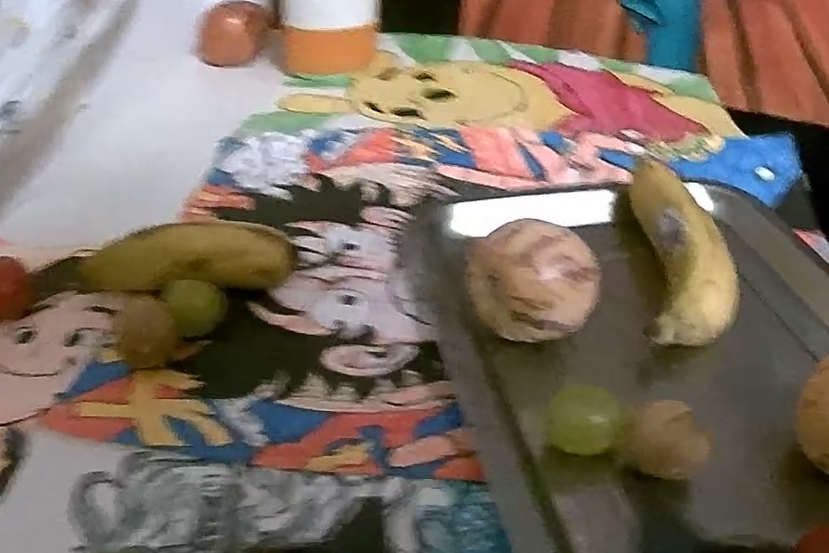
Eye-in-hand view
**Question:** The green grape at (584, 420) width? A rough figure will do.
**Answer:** 0.03 m

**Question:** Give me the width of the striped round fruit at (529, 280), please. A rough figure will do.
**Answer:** 0.05 m

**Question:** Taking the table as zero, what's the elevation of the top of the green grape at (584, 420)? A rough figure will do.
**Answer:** 0.02 m

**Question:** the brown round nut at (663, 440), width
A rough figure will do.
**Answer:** 0.03 m

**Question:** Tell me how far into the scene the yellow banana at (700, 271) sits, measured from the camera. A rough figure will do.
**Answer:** 0.29 m

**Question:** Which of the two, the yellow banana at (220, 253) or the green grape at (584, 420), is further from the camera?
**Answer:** the yellow banana

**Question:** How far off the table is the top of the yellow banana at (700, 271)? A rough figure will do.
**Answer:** 0.04 m

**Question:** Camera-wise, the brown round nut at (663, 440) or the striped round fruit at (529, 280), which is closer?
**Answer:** the brown round nut

